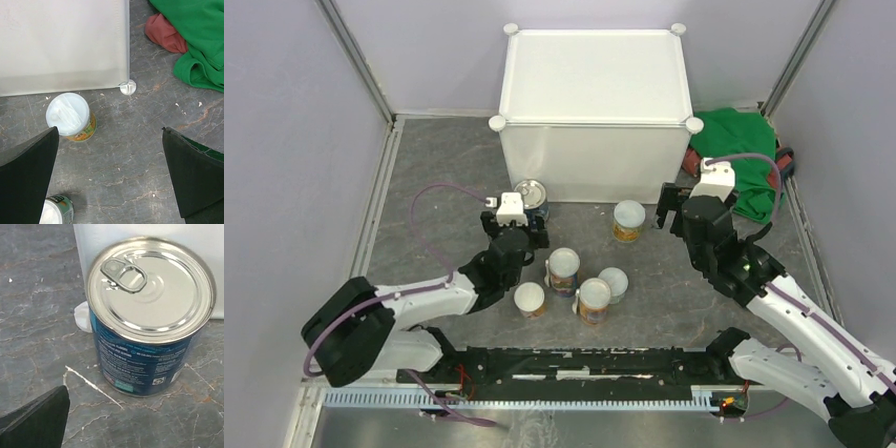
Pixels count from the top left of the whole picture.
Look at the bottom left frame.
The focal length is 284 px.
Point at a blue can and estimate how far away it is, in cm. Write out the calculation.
Position in the image: (149, 320)
Endpoints: (87, 282), (190, 341)
Size in the image = √((190 - 87)² + (341 - 282)²) = 119 px
True size ≈ 7.5 cm
Distance from the camera = focal length · true size / size in the image = 284 · 7.5 / 119 = 17.9 cm
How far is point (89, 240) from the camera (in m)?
0.198
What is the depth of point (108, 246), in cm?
19.3
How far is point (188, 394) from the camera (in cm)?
26.9
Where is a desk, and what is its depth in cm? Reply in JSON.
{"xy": [2, 276], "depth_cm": 30.5}
